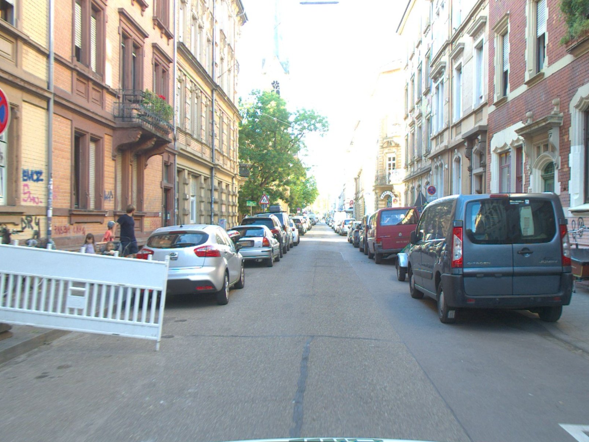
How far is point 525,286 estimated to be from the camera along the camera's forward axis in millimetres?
8552

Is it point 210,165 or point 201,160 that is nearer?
point 201,160

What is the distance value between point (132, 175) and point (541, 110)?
1242cm

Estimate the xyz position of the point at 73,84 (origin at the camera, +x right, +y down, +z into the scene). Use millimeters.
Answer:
(-5376, -3171, 14567)

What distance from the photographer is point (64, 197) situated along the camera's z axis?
14202 mm

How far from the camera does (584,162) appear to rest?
13.7 meters

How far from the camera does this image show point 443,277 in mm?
9578

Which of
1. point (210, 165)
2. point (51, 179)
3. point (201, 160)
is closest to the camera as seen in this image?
point (51, 179)

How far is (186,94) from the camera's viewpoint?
87.8ft

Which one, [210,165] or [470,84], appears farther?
[210,165]

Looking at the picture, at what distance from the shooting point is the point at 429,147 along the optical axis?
33.2 metres

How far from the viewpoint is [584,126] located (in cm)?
1363

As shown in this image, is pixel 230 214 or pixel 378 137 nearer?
pixel 230 214

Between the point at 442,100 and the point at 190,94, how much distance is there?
12.1 meters

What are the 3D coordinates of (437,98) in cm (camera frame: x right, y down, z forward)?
(723, -589, 2988)

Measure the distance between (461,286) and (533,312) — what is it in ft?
7.28

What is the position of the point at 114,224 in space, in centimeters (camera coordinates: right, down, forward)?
(-453, 9, 1504)

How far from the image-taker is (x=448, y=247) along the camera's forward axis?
8836 mm

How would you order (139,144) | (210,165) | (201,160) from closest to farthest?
(139,144), (201,160), (210,165)

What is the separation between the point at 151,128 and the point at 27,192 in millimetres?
8974

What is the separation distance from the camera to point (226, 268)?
36.1 feet

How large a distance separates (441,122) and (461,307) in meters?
21.1

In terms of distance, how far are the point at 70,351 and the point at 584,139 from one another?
1183 centimetres
